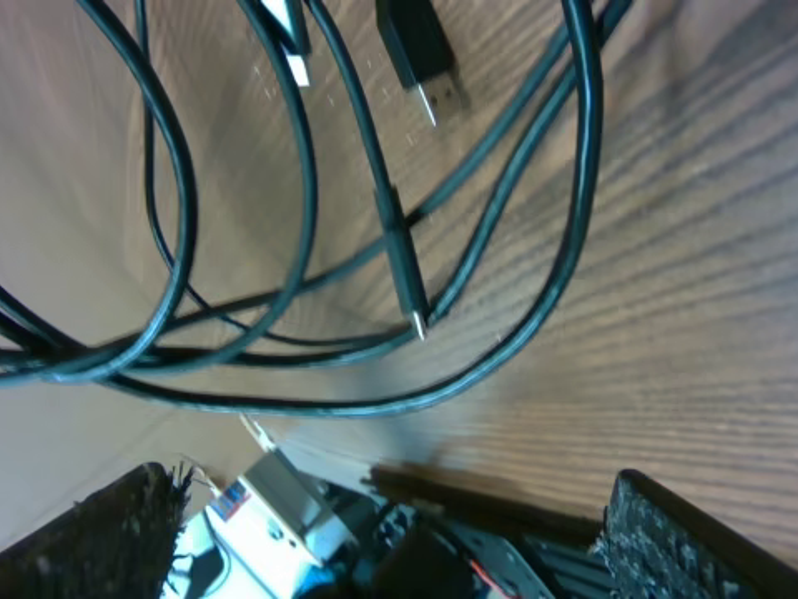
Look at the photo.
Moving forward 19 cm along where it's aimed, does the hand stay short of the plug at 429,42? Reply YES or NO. NO.
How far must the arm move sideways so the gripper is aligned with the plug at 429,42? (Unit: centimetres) Right 0.8 cm.
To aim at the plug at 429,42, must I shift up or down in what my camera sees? Up.
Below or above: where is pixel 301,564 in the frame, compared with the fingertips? Below.
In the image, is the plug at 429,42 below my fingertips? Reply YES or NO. NO.
